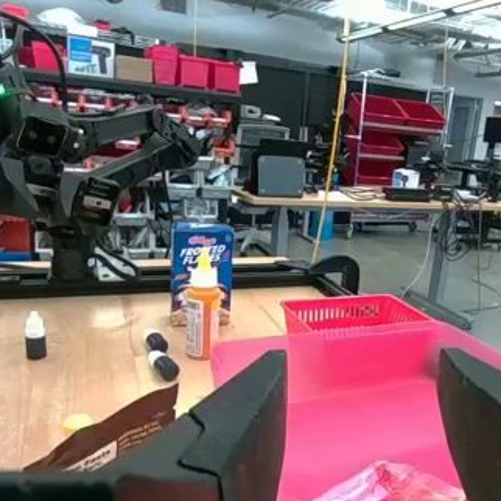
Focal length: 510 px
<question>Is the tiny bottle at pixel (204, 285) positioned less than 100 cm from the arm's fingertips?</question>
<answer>yes</answer>
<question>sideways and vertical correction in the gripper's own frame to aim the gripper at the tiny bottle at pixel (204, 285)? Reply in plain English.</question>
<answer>Aligning the claw with the tiny bottle at pixel (204, 285) in the gripper's frame takes 123 mm to the left and 132 mm down.</answer>
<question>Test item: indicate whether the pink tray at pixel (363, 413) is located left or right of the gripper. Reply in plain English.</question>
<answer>To reach the pink tray at pixel (363, 413), the hand has to go right.</answer>
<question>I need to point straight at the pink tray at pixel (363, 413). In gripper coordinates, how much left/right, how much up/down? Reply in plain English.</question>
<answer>The alignment correction needed for the pink tray at pixel (363, 413) in the gripper's frame is 37 mm to the right and 223 mm down.</answer>
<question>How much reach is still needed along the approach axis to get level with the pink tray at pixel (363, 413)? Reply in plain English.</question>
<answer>The fingertips would draw even with the pink tray at pixel (363, 413) after a forward move of 301 mm.</answer>
